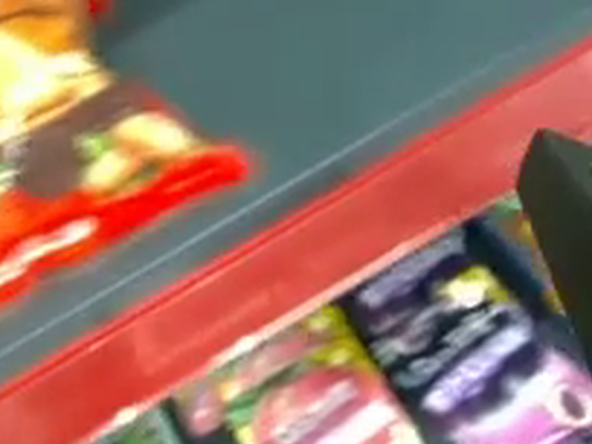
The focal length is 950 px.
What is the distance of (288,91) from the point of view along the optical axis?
405 millimetres

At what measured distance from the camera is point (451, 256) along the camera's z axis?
2.651ft

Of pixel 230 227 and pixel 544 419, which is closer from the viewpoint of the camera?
pixel 230 227

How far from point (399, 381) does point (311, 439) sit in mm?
87

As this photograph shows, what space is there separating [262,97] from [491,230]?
434mm

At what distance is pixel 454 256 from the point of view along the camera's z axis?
2.653 feet

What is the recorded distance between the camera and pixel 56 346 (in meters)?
0.350

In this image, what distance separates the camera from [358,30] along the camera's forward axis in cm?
41.8

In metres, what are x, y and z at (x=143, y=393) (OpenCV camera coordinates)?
(-0.059, 0.066, 0.366)

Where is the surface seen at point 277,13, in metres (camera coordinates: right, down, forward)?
(-0.010, -0.094, 0.436)

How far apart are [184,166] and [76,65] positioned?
0.187 ft

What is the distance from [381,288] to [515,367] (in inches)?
4.61

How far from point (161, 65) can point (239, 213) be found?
10.2cm

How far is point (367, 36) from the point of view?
41.4 cm

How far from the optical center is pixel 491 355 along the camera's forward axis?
2.489 feet

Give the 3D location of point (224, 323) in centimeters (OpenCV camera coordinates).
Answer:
(-2.9, 4.0, 37.3)

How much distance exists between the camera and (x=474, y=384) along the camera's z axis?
29.39 inches

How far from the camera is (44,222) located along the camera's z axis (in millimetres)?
355

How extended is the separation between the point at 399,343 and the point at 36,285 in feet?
1.510
